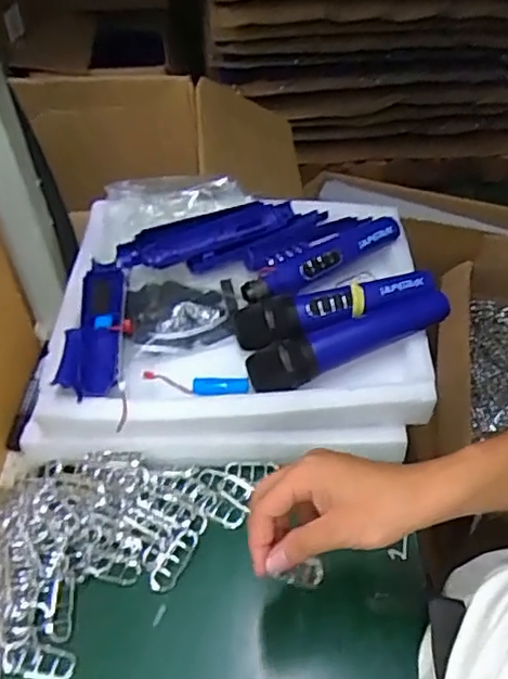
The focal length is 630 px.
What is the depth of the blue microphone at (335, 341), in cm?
59.4
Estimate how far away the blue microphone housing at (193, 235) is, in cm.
67.5
